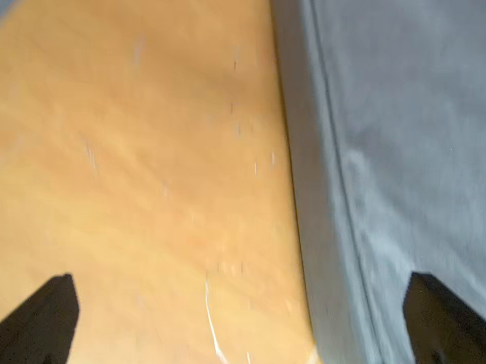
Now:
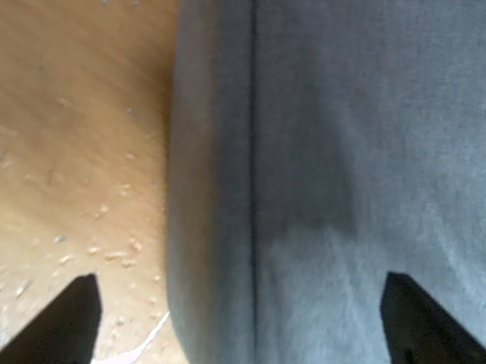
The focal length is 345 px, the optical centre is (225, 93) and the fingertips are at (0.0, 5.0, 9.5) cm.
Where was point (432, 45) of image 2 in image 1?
[428, 167]
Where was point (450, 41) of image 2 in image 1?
[438, 163]
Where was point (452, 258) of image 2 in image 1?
[474, 283]
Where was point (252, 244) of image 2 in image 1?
[361, 276]
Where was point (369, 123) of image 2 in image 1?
[404, 212]
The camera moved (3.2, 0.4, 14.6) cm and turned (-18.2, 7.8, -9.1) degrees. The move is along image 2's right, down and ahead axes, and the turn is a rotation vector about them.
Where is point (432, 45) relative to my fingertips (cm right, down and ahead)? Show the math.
Match in image 1: (428, 167)
Lens distortion: small
With the camera's turn undone = (428, 167) rotated by (18.2, -7.8, 9.1) degrees = (360, 80)
Shift in x = 360 - 432 = -72 px
Pixels from centre = 360 - 225 = 135 px
Depth = (focal length * move right - pixels from centre * move ahead) / shift = (345 * 3.2 - 135 * 14.6) / (-72) = (1104 - 1971) / (-72) = -867 / (-72) = 12.0 cm
Right of the camera = (x - centre x) * depth / focal length = (432 - 225) * 12.0 / 345 = 7.2 cm
Down from the camera = (y - centre y) * depth / focal length = (45 - 93) * 12.0 / 345 = -1.7 cm
Offset = (right, down, depth) - fingertips = (7.2, -1.7, 12.0) - (0.0, 5.0, 9.5) = (7.2, -6.7, 2.5) cm
If I closed now, would that point be between the fingertips? no
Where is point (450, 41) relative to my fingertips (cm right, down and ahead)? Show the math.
Match in image 1: (438, 163)
Lens distortion: small
With the camera's turn undone = (438, 163) rotated by (18.2, -7.8, 9.1) degrees = (369, 78)
Shift in x = 369 - 450 = -81 px
Pixels from centre = 369 - 225 = 144 px
Depth = (focal length * move right - pixels from centre * move ahead) / shift = (345 * 3.2 - 144 * 14.6) / (-81) = (1104 - 2102.4) / (-81) = -998.4 / (-81) = 12.3 cm
Right of the camera: about 8.0 cm
Down from the camera: about -1.7 cm
Offset = (right, down, depth) - fingertips = (8.0, -1.7, 12.3) - (0.0, 5.0, 9.5) = (8.0, -6.7, 2.8) cm
If I closed now, would that point be between the fingertips? no
